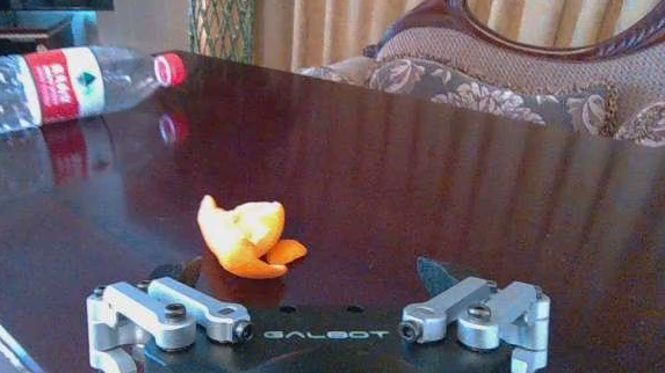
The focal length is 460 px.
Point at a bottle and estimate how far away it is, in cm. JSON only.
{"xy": [16, 92], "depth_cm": 38.3}
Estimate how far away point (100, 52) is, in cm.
42.6
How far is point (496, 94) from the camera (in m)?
1.351
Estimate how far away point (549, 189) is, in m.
0.317
